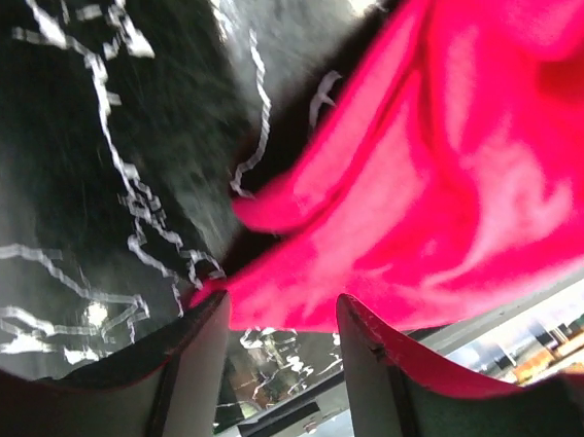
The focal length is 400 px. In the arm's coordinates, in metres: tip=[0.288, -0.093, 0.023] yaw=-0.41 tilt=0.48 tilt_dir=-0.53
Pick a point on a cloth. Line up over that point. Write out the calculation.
Cloth: at (451, 188)
Going straight down, the gripper lands at: (275, 288)
Error right in the picture ≈ 0.058 m
Error up in the picture ≈ 0.039 m
Picture right, in the arm's axes = (cos(yaw), sin(yaw)) = (cos(-0.41), sin(-0.41)) = (0.917, -0.399)
Picture up, in the arm's axes = (-sin(yaw), cos(yaw)) = (0.399, 0.917)
Move = error right × picture right + error up × picture up = 0.058 × (0.917, -0.399) + 0.039 × (0.399, 0.917) = (0.069, 0.013) m
New position = tip + move = (0.288, -0.093) + (0.069, 0.013) = (0.357, -0.080) m
Length of the move = √(0.069² + 0.013²) = 0.070 m
Already lined up (within 0.02 m)? 0.070 ≥ 0.02, so no
